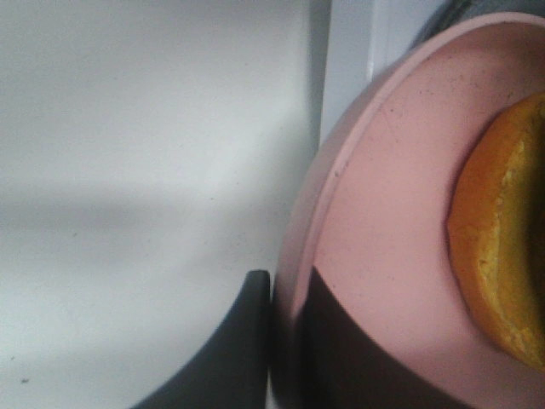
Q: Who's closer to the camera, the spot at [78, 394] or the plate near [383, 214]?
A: The plate near [383, 214].
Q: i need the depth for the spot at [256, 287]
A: 4.1 inches.
